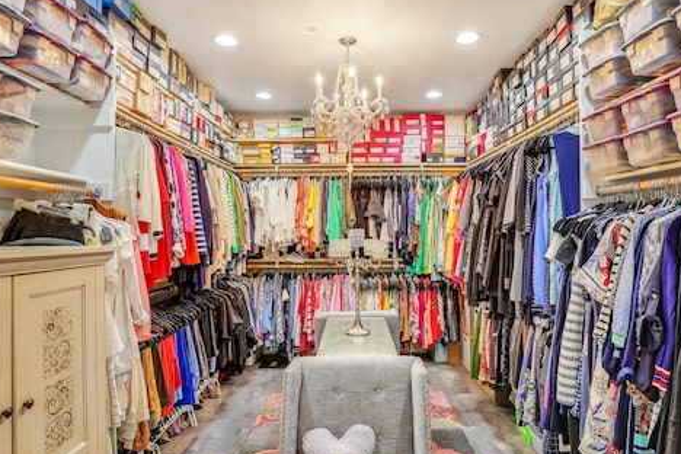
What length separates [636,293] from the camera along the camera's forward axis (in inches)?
64.2

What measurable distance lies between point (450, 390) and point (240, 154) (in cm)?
332

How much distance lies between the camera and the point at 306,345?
5033 mm

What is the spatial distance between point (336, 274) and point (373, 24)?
2.72m

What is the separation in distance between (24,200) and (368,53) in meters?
2.57

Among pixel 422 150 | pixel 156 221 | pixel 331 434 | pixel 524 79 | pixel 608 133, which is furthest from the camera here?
pixel 422 150

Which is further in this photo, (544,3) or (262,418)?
(262,418)

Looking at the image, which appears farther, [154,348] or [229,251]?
[229,251]

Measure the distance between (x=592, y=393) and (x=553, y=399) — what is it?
38 cm

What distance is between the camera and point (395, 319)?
10.6ft

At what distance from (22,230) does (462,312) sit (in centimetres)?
409

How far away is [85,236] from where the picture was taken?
2.07 metres

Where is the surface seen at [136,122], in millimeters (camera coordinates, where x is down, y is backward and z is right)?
(-629, -2886, -1234)

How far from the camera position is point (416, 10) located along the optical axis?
9.74 feet

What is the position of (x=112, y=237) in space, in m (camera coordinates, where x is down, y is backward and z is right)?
(0.05, -2.21, -1.05)

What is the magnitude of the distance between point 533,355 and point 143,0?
3117 millimetres

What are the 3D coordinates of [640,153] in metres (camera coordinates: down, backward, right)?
(-0.32, -2.02, 1.29)

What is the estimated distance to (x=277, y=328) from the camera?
4980 mm

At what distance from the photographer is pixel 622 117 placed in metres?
2.17

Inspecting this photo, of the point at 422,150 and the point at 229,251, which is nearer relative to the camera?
the point at 229,251

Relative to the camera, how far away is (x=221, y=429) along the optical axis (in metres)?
3.44

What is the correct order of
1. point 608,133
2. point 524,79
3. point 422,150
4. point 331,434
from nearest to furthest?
point 331,434
point 608,133
point 524,79
point 422,150

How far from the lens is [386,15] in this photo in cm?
303
